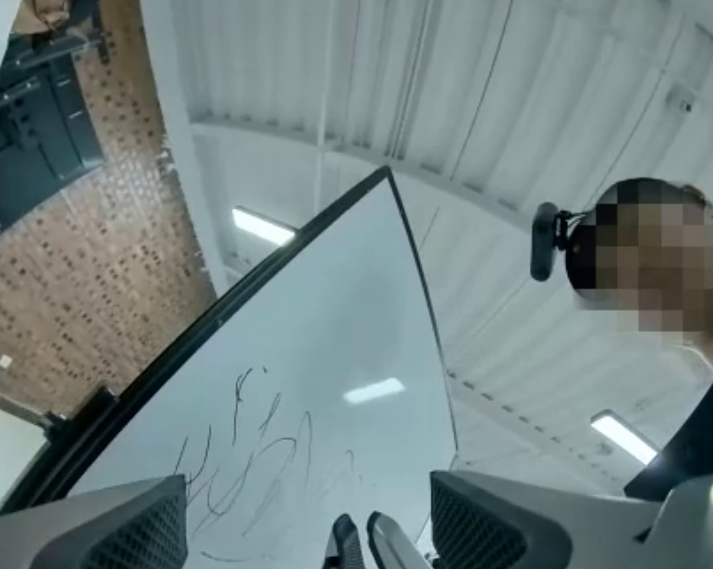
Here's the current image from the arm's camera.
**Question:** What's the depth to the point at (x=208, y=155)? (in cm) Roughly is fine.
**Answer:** 227 cm.

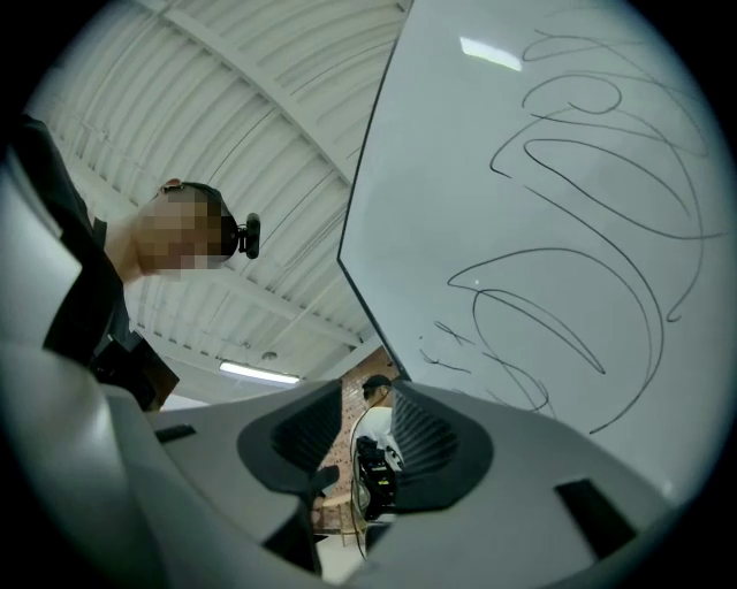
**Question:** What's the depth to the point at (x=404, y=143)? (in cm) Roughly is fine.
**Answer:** 27 cm.

